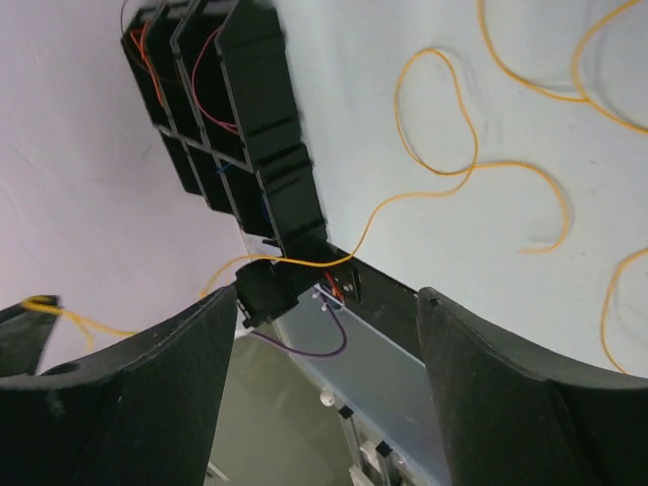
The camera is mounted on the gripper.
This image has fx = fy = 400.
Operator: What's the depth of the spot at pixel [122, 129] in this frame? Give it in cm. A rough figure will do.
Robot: 68
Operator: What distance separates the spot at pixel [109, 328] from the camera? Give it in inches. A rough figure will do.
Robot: 31
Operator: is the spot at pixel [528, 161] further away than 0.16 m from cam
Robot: yep
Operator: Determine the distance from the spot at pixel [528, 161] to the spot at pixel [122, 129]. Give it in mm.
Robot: 651
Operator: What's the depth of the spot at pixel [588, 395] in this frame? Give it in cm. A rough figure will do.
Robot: 5
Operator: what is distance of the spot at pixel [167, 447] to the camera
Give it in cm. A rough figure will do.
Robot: 9
